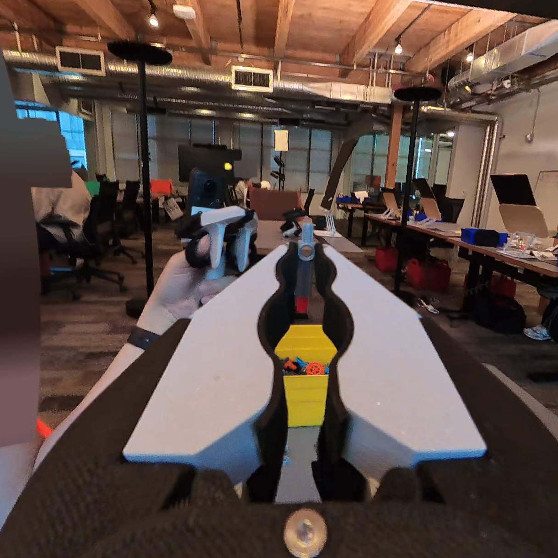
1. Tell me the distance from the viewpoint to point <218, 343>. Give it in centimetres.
8.9 centimetres
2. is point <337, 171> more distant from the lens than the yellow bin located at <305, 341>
yes
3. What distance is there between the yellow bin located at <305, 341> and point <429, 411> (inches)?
28.6 inches
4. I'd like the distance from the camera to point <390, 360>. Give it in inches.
3.2 inches
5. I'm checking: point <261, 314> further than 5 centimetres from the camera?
yes
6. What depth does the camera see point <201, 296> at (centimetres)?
43.9 centimetres
